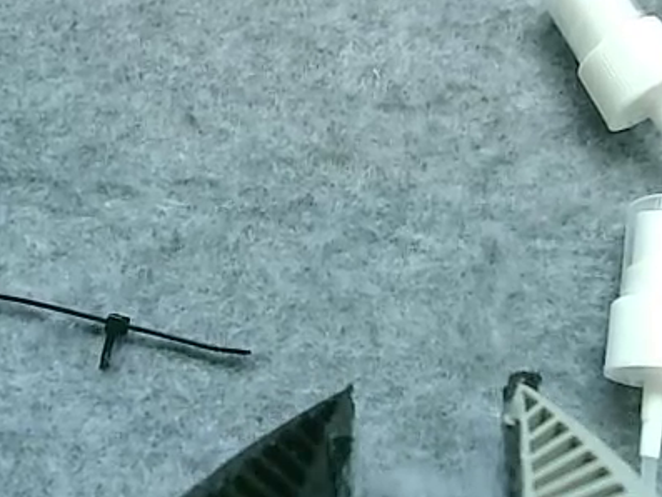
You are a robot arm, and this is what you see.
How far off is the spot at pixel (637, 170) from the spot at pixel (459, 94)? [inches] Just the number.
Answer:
1.9
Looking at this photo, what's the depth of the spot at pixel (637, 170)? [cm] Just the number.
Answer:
18.5
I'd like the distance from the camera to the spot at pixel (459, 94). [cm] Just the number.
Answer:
19.8
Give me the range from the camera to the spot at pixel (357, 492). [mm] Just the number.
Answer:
171
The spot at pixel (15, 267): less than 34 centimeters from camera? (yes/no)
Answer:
Yes
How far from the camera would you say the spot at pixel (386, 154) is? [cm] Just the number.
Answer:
19.6
